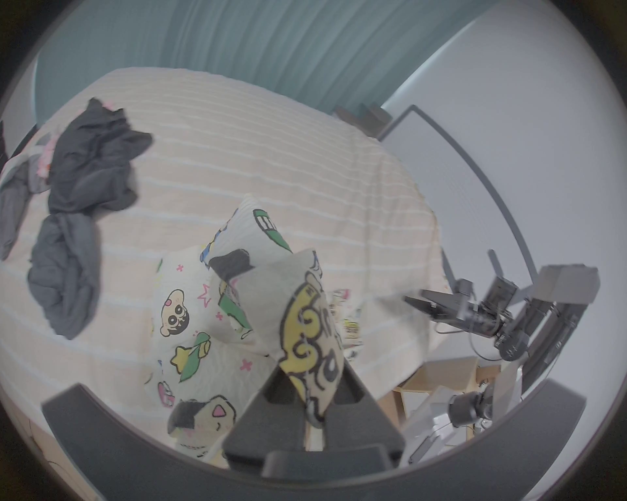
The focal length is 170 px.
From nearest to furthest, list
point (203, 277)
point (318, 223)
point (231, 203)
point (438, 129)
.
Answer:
point (203, 277)
point (231, 203)
point (318, 223)
point (438, 129)

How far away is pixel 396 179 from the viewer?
0.725 m

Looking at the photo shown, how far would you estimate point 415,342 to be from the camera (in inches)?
16.64

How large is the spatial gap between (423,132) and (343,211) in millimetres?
1092

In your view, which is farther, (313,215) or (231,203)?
(313,215)

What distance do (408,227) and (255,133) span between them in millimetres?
663

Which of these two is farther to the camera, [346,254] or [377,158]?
[377,158]

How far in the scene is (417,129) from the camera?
3.139 feet

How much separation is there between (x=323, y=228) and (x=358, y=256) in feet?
0.405

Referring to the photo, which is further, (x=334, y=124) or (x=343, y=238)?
(x=334, y=124)

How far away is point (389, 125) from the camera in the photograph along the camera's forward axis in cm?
117.6

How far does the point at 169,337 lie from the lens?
115mm

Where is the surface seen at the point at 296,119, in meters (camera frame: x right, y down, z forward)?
(-0.082, -0.636, 0.689)

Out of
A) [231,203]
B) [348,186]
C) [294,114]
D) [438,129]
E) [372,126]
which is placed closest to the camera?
[231,203]

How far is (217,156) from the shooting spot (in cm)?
35.4

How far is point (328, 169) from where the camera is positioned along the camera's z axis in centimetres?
58.6

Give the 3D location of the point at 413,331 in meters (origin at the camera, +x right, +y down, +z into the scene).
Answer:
(0.308, 0.247, 0.440)

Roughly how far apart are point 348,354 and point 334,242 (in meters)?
0.255

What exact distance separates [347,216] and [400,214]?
0.941 feet

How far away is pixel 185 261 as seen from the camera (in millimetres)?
228

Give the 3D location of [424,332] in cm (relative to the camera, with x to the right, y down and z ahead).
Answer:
(36.6, 26.8, 46.3)

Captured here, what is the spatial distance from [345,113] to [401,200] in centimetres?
119.2

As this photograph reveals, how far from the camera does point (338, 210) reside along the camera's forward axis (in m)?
0.496
